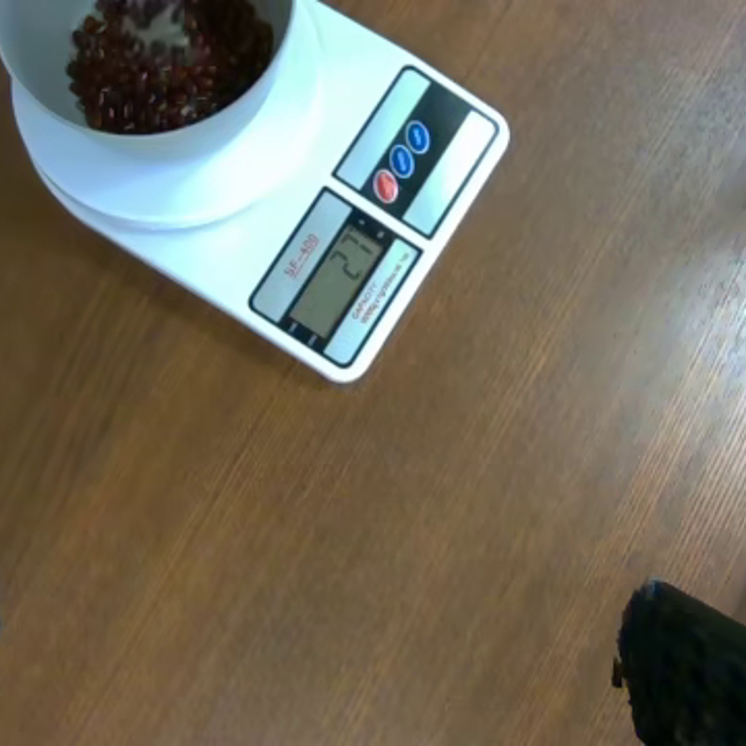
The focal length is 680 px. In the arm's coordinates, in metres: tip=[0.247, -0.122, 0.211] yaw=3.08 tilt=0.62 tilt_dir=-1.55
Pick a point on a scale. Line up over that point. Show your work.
Scale: pixel (297, 224)
Where the gripper would land: (340, 521)
Offset right in the image ≈ -0.020 m
Offset up in the image ≈ 0.136 m
Image right, in the arm's axes = (cos(yaw), sin(yaw)) = (cos(3.08), sin(3.08)) = (-0.998, 0.062)
Image up, in the arm's axes = (-sin(yaw), cos(yaw)) = (-0.062, -0.998)
Move = offset right · image right + offset up · image up = -0.020 · (-0.998, 0.062) + 0.136 · (-0.062, -0.998) = (0.012, -0.137) m
New position = tip + move = (0.247, -0.122) + (0.012, -0.137) = (0.259, -0.259) m
Length of the move = √(0.012² + (-0.137)²) = 0.138 m
Already lined up (within 0.02 m)? 0.138 ≥ 0.02, so no
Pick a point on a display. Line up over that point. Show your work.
Display: pixel (355, 251)
Where the gripper would land: (340, 521)
Offset right in the image ≈ 0.006 m
Offset up in the image ≈ 0.125 m
Image right, in the arm's axes = (cos(yaw), sin(yaw)) = (cos(3.08), sin(3.08)) = (-0.998, 0.062)
Image up, in the arm's axes = (-sin(yaw), cos(yaw)) = (-0.062, -0.998)
Move = offset right · image right + offset up · image up = 0.006 · (-0.998, 0.062) + 0.125 · (-0.062, -0.998) = (-0.014, -0.124) m
New position = tip + move = (0.247, -0.122) + (-0.014, -0.124) = (0.233, -0.246) m
Length of the move = √((-0.014)² + (-0.124)²) = 0.125 m
Already lined up (within 0.02 m)? 0.125 ≥ 0.02, so no
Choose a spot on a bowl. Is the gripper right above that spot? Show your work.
Bowl: pixel (23, 52)
Where the gripper would land: (340, 521)
Offset right in the image ≈ -0.128 m
Offset up in the image ≈ 0.188 m
Image right, in the arm's axes = (cos(yaw), sin(yaw)) = (cos(3.08), sin(3.08)) = (-0.998, 0.062)
Image up, in the arm's axes = (-sin(yaw), cos(yaw)) = (-0.062, -0.998)
Move = offset right · image right + offset up · image up = -0.128 · (-0.998, 0.062) + 0.188 · (-0.062, -0.998) = (0.116, -0.196) m
New position = tip + move = (0.247, -0.122) + (0.116, -0.196) = (0.363, -0.318) m
Length of the move = √(0.116² + (-0.196)²) = 0.228 m
Lined up (within 0.02 m)? 0.228 ≥ 0.02, so no
